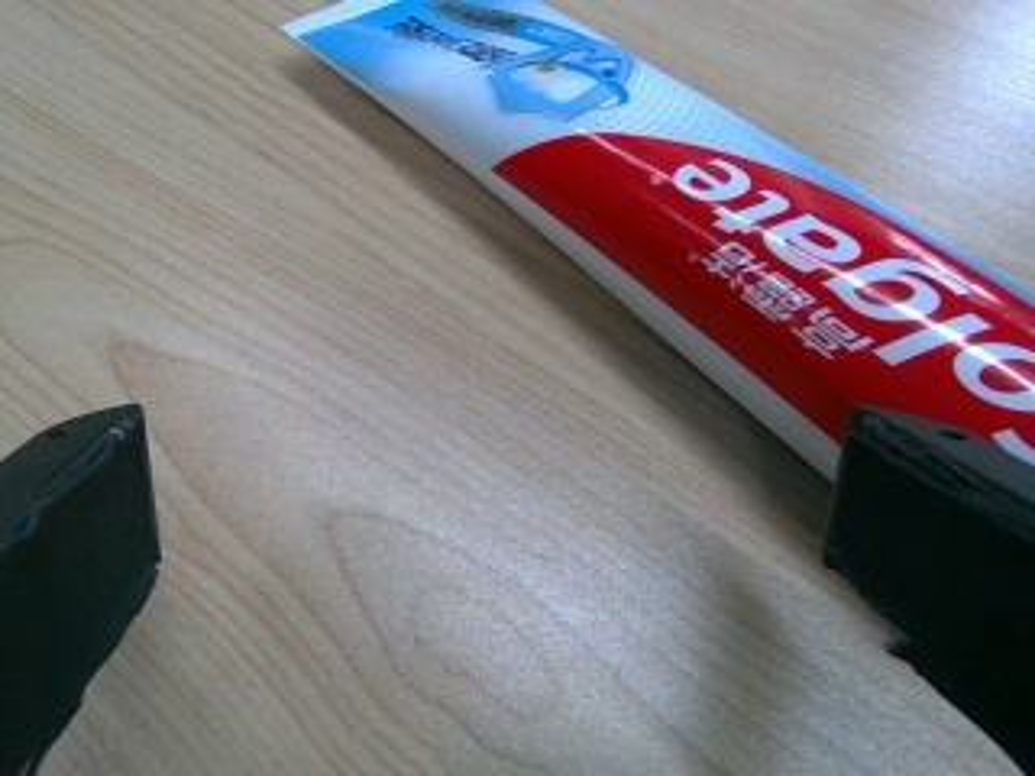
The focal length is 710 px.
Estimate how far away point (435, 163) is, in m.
0.162
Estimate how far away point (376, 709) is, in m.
0.103
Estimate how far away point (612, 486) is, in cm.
12.0
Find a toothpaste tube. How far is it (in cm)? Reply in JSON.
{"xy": [806, 295], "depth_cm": 10.2}
